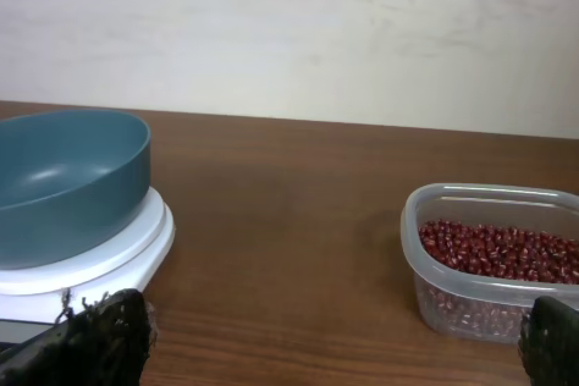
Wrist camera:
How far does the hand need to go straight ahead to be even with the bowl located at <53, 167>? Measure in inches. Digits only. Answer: 10.3
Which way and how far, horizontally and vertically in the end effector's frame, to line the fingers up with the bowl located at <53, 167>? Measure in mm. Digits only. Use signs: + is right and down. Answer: (-272, 82)
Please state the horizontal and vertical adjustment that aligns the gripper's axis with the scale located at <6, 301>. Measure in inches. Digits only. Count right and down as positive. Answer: (-9.3, 5.1)
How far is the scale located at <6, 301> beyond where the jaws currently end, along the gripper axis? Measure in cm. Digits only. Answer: 13.8
